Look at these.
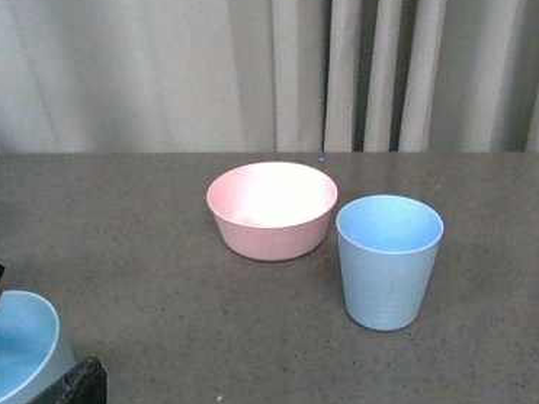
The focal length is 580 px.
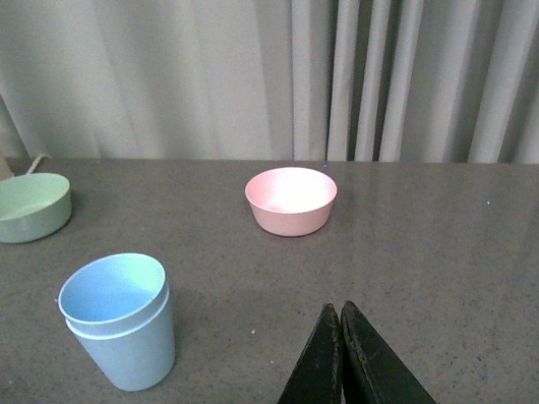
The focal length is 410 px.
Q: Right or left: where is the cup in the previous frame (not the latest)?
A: Right
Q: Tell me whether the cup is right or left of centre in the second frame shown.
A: Left
